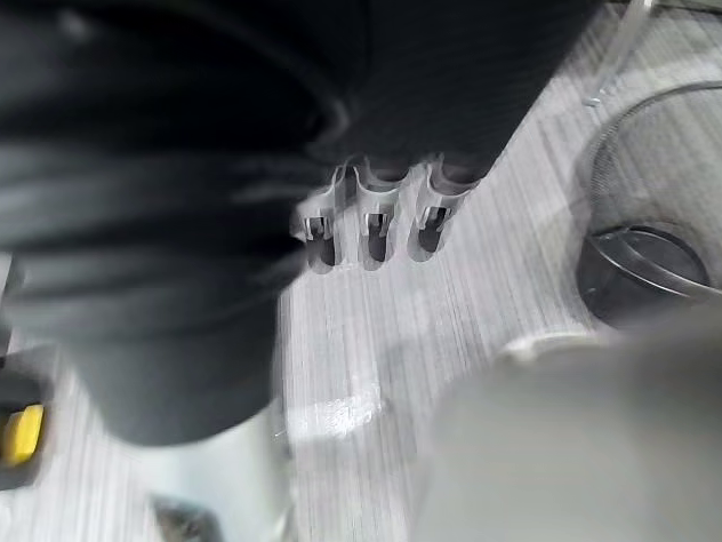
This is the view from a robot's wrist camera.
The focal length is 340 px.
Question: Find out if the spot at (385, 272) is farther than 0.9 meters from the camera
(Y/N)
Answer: N.

